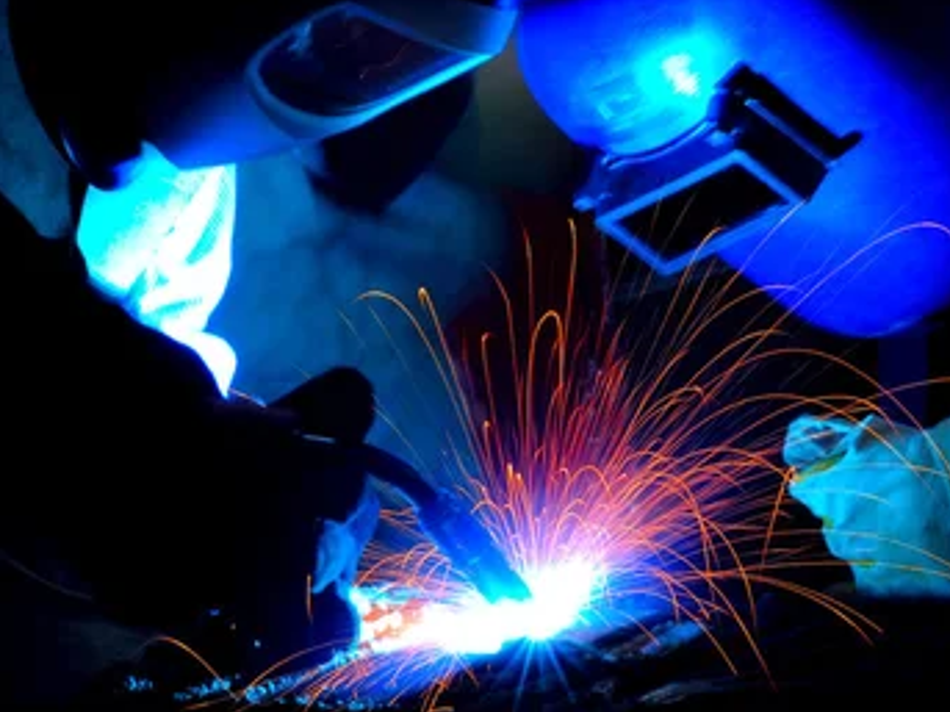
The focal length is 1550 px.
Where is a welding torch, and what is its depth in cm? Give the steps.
Position in the image: (416, 491)
Endpoints: (228, 403), (530, 594)
Apparent span = √((530 - 228)² + (594 - 403)²) = 357 px
Actual span ≈ 18.3 cm
Depth = focal length · actual span / apparent span = 1550 · 18.3 / 357 = 79.5 cm
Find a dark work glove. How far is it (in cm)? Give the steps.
Position in the image: (292, 519)
Endpoints: (275, 660), (314, 378)
Apparent span = √((314 - 275)² + (660 - 378)²) = 285 px
Actual span ≈ 14.5 cm
Depth = focal length · actual span / apparent span = 1550 · 14.5 / 285 = 78.9 cm
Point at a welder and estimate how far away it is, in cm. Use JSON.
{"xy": [912, 162], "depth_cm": 86.1}
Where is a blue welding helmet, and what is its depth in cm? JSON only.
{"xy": [790, 84], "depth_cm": 84.5}
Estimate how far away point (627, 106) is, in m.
0.89
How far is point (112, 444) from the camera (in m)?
0.76
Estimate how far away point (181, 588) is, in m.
0.77
